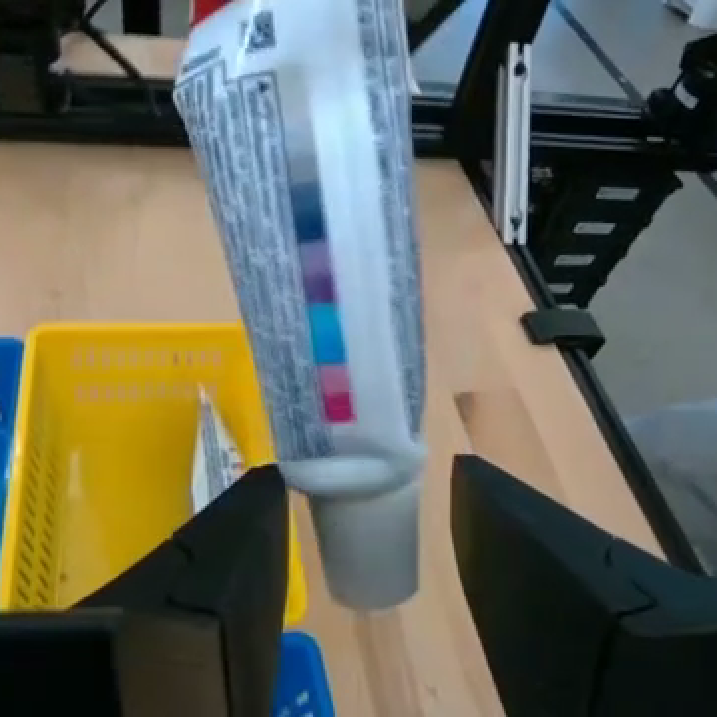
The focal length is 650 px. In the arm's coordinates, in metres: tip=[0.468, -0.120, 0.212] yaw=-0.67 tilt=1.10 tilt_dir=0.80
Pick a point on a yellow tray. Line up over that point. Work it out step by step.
Yellow tray: at (112, 375)
Where the gripper would land: (365, 477)
Error right in the image ~ -0.081 m
Error up in the image ~ 0.160 m
Image right, in the arm's axes = (cos(yaw), sin(yaw)) = (cos(-0.67), sin(-0.67)) = (0.784, -0.621)
Image up, in the arm's axes = (-sin(yaw), cos(yaw)) = (0.621, 0.784)
Move = error right * image right + error up * image up = -0.081 * (0.784, -0.621) + 0.160 * (0.621, 0.784) = (0.036, 0.176) m
Goal = tip + move = (0.468, -0.120) + (0.036, 0.176) = (0.504, 0.056) m
Length of the move = sqrt(0.036**2 + 0.176**2) = 0.180 m
Lined up before moving (within 0.02 m)? 0.180 >= 0.02, so no
